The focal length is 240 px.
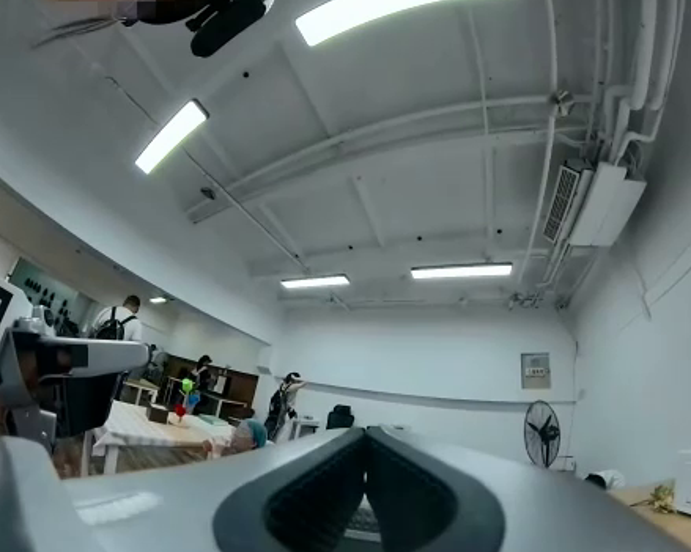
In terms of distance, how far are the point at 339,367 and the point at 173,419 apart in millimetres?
3216

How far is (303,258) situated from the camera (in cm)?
420.6

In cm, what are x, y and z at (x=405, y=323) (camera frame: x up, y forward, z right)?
(-85.8, 419.0, 109.5)

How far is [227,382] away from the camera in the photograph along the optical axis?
4.946m

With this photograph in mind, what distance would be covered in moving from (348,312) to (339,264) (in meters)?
1.202

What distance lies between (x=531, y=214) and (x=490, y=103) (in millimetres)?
1495

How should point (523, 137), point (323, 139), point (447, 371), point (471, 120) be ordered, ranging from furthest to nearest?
point (447, 371) → point (323, 139) → point (471, 120) → point (523, 137)

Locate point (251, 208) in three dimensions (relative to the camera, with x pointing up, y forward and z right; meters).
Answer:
(1.013, 3.411, -1.390)

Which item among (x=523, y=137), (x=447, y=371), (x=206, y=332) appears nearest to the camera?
(x=523, y=137)

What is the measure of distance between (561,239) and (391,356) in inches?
123.36

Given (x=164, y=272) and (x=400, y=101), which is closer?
(x=400, y=101)

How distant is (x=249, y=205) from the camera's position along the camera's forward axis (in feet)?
10.428

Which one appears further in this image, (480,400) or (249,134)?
(480,400)

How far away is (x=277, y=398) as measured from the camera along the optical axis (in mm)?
3578

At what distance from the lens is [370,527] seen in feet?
1.415

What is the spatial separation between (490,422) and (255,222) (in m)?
4.362

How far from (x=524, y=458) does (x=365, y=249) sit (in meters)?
4.085

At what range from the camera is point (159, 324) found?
6018 millimetres

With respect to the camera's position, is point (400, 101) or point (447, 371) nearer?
point (400, 101)

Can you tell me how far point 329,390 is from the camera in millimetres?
4209

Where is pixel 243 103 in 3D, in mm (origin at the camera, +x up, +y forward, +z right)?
(1820, 2168, -1075)

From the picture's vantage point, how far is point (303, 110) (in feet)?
7.163

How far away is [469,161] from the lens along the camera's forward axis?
2.157 m
